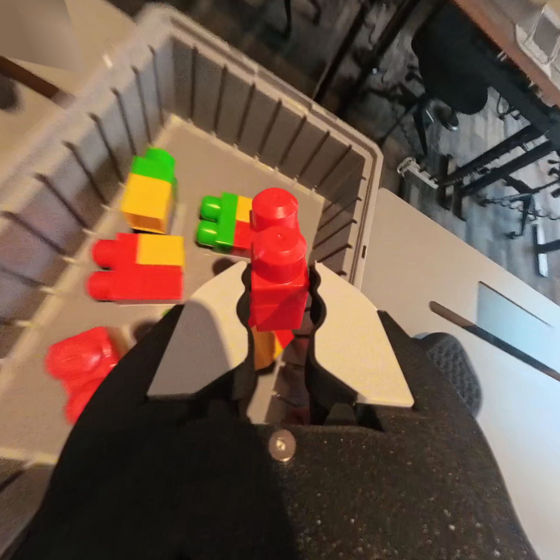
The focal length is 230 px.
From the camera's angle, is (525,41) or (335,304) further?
(525,41)

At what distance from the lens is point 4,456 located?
0.597ft

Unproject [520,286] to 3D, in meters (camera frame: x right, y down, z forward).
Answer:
(0.521, 0.015, 0.510)

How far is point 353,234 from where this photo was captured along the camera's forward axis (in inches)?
9.81

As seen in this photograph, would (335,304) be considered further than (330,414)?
Yes

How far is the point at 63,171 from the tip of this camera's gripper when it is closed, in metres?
0.178

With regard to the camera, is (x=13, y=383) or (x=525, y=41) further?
(x=525, y=41)

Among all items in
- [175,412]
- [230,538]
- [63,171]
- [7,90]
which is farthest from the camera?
[7,90]

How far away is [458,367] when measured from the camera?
32.9 cm

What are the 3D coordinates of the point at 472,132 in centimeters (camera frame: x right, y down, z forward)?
(186.8, -143.0, 227.5)

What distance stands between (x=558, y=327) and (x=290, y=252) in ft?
2.493

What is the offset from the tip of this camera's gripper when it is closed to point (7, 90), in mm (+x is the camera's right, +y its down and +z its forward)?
(-285, -190, 101)

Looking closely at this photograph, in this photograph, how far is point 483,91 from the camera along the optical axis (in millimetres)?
1385

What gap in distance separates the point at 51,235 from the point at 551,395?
806 millimetres

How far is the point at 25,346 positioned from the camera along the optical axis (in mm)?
201

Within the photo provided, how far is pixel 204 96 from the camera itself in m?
0.275

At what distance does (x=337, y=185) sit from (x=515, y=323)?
18.41 inches

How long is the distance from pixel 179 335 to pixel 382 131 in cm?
214.6

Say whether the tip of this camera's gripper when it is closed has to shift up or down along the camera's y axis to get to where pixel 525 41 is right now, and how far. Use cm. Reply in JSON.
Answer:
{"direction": "up", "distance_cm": 93.7}

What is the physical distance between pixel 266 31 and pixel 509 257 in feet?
8.248

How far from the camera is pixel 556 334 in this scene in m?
0.519

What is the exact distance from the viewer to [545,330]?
50.6 centimetres

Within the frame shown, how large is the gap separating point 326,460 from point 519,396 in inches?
23.19

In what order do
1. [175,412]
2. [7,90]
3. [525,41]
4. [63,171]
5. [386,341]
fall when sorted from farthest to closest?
[525,41]
[7,90]
[63,171]
[386,341]
[175,412]

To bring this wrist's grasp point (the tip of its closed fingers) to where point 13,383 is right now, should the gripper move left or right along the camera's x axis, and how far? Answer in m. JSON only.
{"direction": "left", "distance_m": 0.220}

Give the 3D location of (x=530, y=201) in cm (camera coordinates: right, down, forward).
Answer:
(206.6, -64.4, 194.0)

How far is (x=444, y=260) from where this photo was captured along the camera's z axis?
43.4 centimetres
